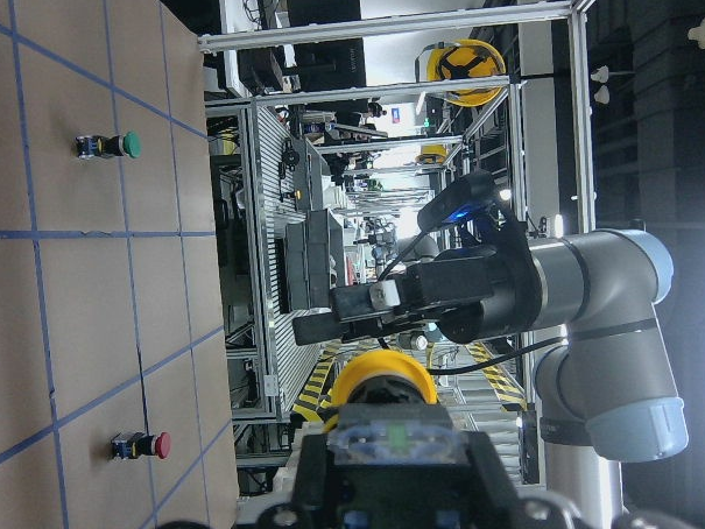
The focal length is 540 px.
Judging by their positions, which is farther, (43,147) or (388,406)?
(43,147)

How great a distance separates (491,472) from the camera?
0.396 feet

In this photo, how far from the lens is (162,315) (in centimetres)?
101.3

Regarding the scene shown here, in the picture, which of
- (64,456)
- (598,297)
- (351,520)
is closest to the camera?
(351,520)

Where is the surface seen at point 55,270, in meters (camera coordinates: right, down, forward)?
(-0.382, 0.008, 0.693)

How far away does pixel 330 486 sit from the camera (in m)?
0.126

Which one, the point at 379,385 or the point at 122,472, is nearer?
the point at 379,385

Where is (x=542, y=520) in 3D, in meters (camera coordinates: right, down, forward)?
(0.037, 0.050, 0.105)

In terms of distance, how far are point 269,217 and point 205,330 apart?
0.877 m

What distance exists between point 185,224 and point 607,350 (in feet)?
3.014

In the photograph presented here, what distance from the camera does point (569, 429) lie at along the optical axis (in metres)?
0.554

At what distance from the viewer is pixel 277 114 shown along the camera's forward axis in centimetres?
235.7

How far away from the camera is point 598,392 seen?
46.7 centimetres

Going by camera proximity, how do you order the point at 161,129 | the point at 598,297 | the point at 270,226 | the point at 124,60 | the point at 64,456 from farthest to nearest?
the point at 270,226, the point at 161,129, the point at 124,60, the point at 64,456, the point at 598,297

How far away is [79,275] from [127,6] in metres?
0.513

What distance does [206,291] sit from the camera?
127.0 cm

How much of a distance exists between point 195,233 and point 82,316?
0.489 meters

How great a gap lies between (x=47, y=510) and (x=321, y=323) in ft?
1.636

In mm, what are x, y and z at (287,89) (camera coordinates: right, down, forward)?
(-288, -773, 2391)

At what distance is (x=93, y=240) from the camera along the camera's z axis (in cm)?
79.2

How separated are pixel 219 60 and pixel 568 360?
5.342ft

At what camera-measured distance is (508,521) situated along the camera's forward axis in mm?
103

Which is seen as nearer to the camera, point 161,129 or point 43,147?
point 43,147
